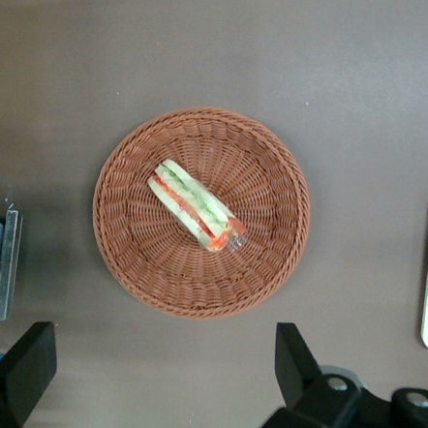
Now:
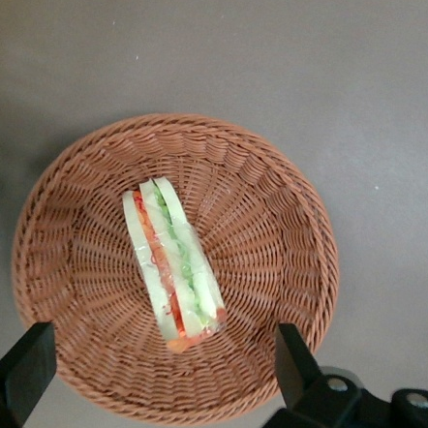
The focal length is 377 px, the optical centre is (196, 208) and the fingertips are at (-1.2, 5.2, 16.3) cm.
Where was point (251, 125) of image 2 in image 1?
[206, 101]
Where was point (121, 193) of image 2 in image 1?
[146, 181]
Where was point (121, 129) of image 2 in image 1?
[128, 141]
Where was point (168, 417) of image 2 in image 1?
[237, 306]
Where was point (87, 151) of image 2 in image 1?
[115, 163]
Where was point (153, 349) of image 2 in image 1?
[210, 272]
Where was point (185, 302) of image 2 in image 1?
[208, 220]
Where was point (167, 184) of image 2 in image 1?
[171, 162]
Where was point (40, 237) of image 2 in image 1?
[110, 229]
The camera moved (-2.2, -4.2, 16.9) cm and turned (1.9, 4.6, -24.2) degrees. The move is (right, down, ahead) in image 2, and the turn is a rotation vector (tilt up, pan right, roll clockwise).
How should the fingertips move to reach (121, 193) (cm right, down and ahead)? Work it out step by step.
In image 1: (146, 181)
Lens distortion: small
With the camera's turn undone = (146, 181) rotated by (-1.9, -4.6, 24.2) degrees = (129, 168)
Parallax in y = 168 - 193 = -25 px
Pixels from centre = 168 - 208 = -40 px
Depth = (focal length · move down - pixels from centre · move ahead) / parallax = (377 · (-4.2) - (-40) · 16.9) / (-25) = (-1583.4 - (-676)) / (-25) = -907.4 / (-25) = 36.3 cm
Right of the camera = (x - centre x) · depth / focal length = (121 - 196) · 36.3 / 377 = -7.2 cm
Down from the camera = (y - centre y) · depth / focal length = (193 - 208) · 36.3 / 377 = -1.4 cm
From the fingertips = (right, down, depth) - fingertips = (-7.2, -1.4, 36.3) - (-1.2, 5.2, 16.3) = (-6.0, -6.6, 20.0) cm
Would the fingertips close on that exact spot? no
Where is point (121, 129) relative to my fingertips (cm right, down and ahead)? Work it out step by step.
In image 1: (128, 141)
Lens distortion: small
With the camera's turn undone = (128, 141) rotated by (-1.9, -4.6, 24.2) degrees = (129, 124)
Parallax in x = 129 - 121 = 8 px, too small to triangulate
Depth ≈ 31.7 cm
Right of the camera = (x - centre x) · depth / focal length = (121 - 196) · 31.7 / 377 = -6.3 cm
Down from the camera = (y - centre y) · depth / focal length = (129 - 208) · 31.7 / 377 = -6.6 cm
From the fingertips = (right, down, depth) - fingertips = (-6.3, -6.6, 31.7) - (-1.2, 5.2, 16.3) = (-5.1, -11.8, 15.4) cm
Would the fingertips close on that exact spot? no
